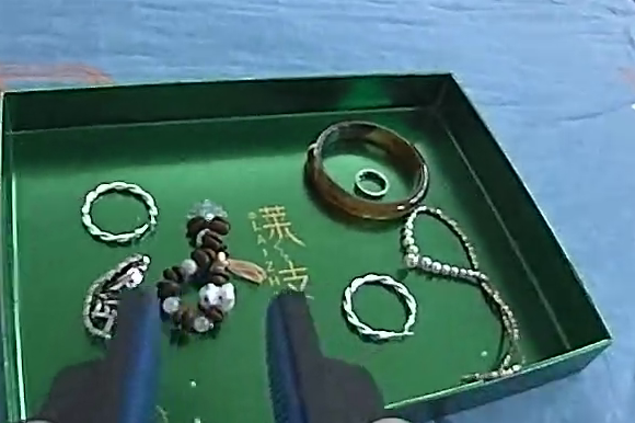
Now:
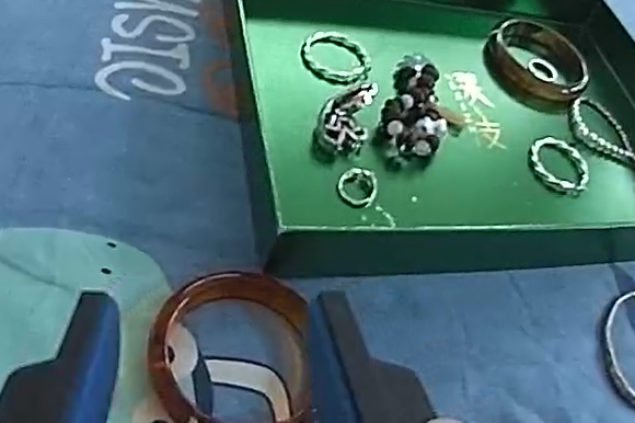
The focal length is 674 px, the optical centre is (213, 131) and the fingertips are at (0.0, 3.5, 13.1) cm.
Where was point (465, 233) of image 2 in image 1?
out of view
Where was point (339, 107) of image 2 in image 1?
[106, 290]
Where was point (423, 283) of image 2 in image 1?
out of view
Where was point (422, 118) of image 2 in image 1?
[206, 286]
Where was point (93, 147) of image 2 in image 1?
out of view
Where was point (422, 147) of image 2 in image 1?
[201, 323]
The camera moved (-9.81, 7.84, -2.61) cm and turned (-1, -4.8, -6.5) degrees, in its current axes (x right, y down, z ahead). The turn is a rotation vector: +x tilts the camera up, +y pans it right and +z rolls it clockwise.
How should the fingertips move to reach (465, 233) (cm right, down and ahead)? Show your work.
In image 1: out of view, so can't triangulate
Depth by eye ≈ 27.7 cm
Right of the camera ≈ 11.0 cm
Down from the camera ≈ 4.5 cm
From the fingertips = (right, down, depth) - fingertips = (11.0, 4.5, 27.7) - (0.0, 3.5, 13.1) = (11.0, 1.0, 14.6) cm
Is that point where the fingertips would close? no
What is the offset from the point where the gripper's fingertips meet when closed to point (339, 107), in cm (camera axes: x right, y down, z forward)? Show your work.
In image 1: (106, 290)
Lens distortion: small
Without the rotation = (106, 290) rotated by (1, 4.8, 6.5) degrees = (147, 266)
Shift in x = 147 - 339 = -192 px
Pixels from centre = 147 - 213 = -66 px
Depth = (focal length × move right - pixels from centre × move ahead) / shift = (674 × (-9.81) - (-66) × (-2.61)) / (-192) = (-6611.94 - 172.26) / (-192) = -6784.2 / (-192) = 35.3 cm
Right of the camera = (x - centre x) × depth / focal length = (339 - 213) × 35.3 / 674 = 6.6 cm
Down from the camera = (y - centre y) × depth / focal length = (107 - 131) × 35.3 / 674 = -1.3 cm
From the fingertips = (right, down, depth) - fingertips = (6.6, -1.3, 35.3) - (0.0, 3.5, 13.1) = (6.6, -4.8, 22.2) cm
Is that point where the fingertips would close? no
